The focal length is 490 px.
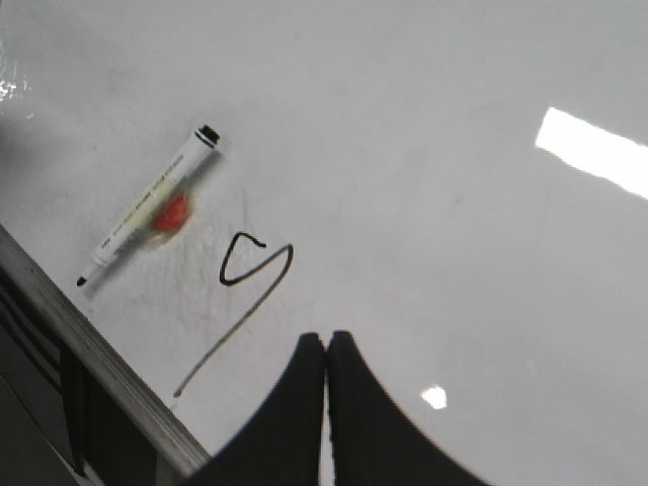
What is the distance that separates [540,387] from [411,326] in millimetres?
69

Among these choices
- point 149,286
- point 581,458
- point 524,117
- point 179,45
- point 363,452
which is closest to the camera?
point 363,452

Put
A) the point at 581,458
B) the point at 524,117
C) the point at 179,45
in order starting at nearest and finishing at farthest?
1. the point at 581,458
2. the point at 524,117
3. the point at 179,45

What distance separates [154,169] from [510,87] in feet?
0.810

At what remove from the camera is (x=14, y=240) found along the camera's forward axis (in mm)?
386

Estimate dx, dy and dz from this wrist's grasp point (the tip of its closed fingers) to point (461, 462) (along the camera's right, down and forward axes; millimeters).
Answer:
(66, 84, 134)

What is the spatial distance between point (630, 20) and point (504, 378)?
0.209m

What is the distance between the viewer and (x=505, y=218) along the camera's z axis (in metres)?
0.274

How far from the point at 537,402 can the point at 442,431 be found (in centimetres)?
4.9

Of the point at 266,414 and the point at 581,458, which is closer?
the point at 266,414

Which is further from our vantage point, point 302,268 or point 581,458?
point 302,268

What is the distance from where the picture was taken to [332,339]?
10.6 cm

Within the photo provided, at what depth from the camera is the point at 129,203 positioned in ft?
1.185

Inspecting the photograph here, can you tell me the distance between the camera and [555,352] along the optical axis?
0.820ft

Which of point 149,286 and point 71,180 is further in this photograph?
point 71,180

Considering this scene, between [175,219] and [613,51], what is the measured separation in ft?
0.943

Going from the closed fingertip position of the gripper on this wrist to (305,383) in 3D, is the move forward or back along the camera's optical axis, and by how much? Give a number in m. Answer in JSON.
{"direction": "back", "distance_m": 0.030}

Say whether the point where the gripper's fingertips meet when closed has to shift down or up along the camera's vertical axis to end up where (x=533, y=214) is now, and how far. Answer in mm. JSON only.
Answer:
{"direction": "up", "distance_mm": 42}

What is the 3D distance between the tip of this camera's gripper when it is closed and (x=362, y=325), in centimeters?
17.0

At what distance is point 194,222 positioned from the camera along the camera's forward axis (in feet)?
1.112

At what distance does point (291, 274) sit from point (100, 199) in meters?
0.166

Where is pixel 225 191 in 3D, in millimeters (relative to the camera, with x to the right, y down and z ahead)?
(-70, -28, 337)

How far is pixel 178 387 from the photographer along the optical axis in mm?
311

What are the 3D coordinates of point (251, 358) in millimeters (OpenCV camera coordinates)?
(-46, 77, 301)

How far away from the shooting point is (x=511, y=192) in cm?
27.6

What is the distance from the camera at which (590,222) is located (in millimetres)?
260

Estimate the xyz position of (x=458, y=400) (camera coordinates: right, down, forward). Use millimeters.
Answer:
(68, 87, 259)
